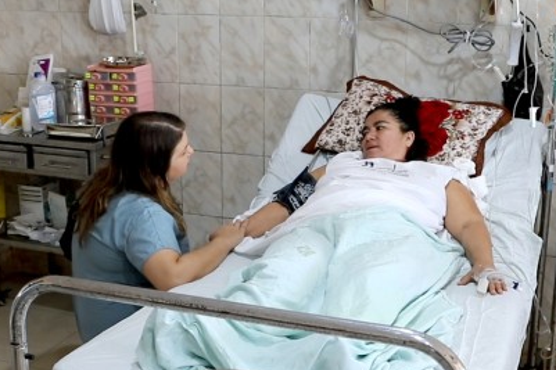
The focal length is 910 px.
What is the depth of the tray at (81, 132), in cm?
360.0
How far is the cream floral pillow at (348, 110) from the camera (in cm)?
321.1
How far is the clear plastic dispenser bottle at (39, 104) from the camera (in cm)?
370.5
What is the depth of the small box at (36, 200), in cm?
392.0
